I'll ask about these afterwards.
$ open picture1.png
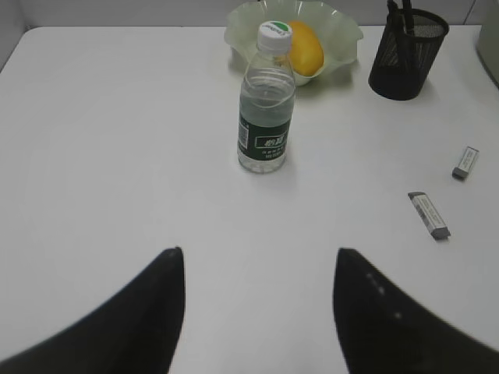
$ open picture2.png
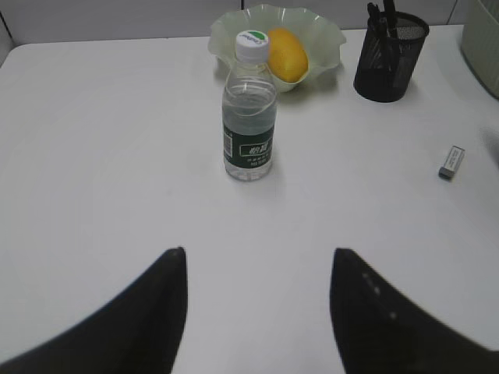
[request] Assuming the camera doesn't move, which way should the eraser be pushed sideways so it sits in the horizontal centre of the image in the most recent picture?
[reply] Left
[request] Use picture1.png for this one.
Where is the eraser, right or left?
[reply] Right
